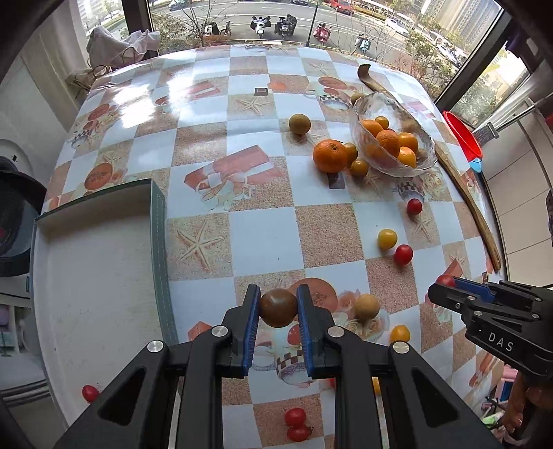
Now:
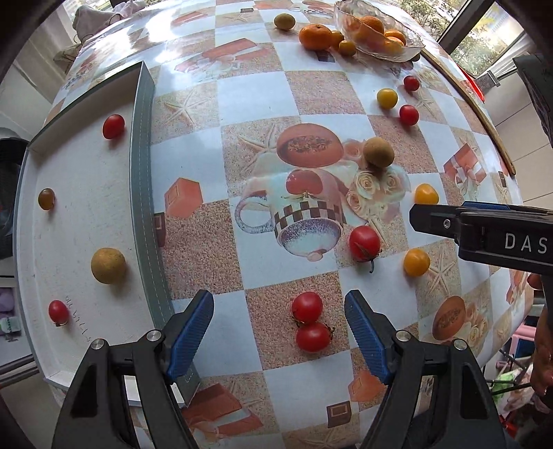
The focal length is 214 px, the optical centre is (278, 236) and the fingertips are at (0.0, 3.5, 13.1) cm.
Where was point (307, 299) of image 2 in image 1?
[295, 411]
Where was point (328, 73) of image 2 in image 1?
[336, 208]
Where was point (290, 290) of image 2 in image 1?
[285, 405]
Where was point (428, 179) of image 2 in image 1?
[406, 315]
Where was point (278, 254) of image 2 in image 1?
[278, 384]
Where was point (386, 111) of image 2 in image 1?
[384, 252]
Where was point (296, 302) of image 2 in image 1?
[288, 414]
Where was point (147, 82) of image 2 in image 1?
[158, 202]
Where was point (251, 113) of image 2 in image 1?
[261, 263]
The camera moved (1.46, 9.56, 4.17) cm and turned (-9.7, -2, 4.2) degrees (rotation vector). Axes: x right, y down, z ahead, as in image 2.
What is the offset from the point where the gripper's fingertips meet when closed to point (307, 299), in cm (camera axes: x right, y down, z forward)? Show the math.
In image 1: (295, 411)
Lens distortion: too large to triangulate
Depth ~ 12.7 cm
Right of the camera ~ 1.7 cm
Down from the camera ~ 3.9 cm
From the fingertips = (right, down, depth) - fingertips = (1.7, 3.9, 12.7) - (0.0, 3.5, 13.1) = (1.7, 0.4, -0.4) cm
If I closed now, would that point be between the fingertips? yes
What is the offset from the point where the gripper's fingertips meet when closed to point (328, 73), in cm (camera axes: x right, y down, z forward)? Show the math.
In image 1: (336, 208)
Lens distortion: too large to triangulate
Depth ~ 16.8 cm
Right of the camera ~ 5.1 cm
Down from the camera ~ -16.7 cm
From the fingertips = (right, down, depth) - fingertips = (5.1, -16.7, 16.8) - (0.0, 3.5, 13.1) = (5.1, -20.2, 3.7) cm
If I closed now, would that point be between the fingertips? no
